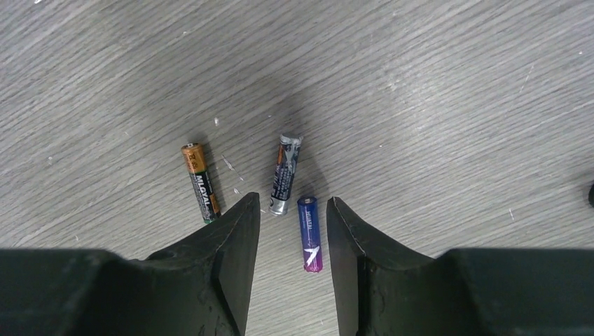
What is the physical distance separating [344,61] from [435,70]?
0.135 feet

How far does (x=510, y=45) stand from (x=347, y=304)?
12.9 cm

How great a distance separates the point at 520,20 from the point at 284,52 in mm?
101

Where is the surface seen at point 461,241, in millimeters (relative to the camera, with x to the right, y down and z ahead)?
(91, 40, 167)

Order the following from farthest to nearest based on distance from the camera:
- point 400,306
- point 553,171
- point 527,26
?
point 553,171 > point 527,26 > point 400,306

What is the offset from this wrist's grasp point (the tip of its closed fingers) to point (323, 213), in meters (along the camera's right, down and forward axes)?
(0.016, 0.007, 0.014)

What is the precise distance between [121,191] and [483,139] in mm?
189

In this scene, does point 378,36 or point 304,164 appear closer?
point 378,36

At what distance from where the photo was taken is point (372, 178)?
0.510 ft

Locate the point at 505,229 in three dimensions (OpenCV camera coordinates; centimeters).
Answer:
(11.2, 3.3, 16.3)

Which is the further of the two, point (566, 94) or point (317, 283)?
point (317, 283)

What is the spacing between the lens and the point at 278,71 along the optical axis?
0.139 metres

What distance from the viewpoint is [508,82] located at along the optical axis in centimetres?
13.6

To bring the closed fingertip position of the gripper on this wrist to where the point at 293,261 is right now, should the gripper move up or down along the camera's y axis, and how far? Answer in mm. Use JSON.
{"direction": "down", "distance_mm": 37}

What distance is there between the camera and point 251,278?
0.126m

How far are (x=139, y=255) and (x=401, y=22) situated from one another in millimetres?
187

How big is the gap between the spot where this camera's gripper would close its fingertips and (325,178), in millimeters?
22

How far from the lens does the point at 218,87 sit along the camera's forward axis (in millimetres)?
143

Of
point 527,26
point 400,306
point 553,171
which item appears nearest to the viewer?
point 400,306

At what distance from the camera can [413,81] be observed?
0.138 meters

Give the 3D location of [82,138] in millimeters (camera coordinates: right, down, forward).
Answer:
(-111, -16, 154)

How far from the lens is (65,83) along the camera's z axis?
145mm

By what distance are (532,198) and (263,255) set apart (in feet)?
0.485

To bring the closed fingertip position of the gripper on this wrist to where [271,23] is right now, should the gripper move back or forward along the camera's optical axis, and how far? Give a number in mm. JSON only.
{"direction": "back", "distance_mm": 18}

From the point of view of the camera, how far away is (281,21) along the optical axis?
131 millimetres

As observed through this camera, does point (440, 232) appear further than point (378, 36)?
Yes

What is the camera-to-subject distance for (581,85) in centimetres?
13.6
